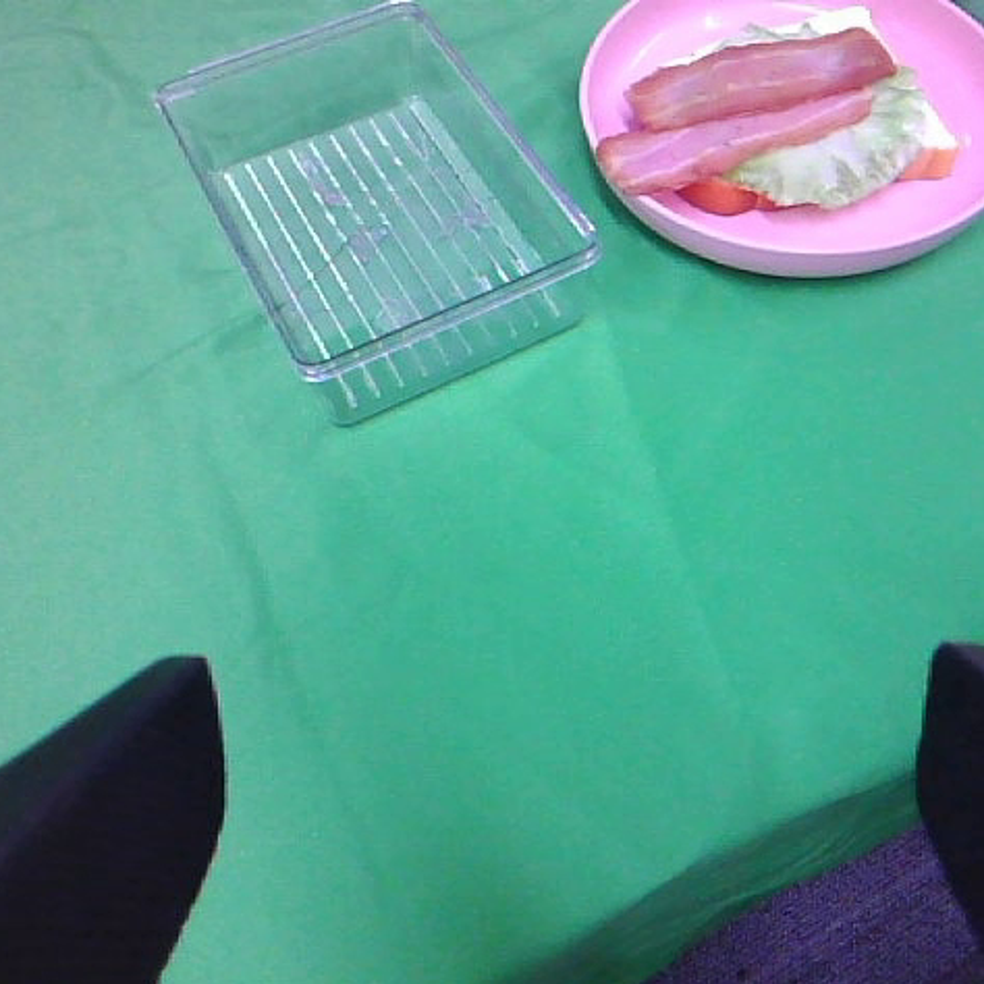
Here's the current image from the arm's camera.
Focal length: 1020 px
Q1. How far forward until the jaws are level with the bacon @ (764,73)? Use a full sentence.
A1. The remaining forward travel before the fingers are even with the bacon @ (764,73) is 42.2 cm.

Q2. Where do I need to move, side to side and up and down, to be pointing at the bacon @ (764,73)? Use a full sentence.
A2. For a straight-on approach to the bacon @ (764,73), shift the end effector 10.0 cm right and 6.7 cm up.

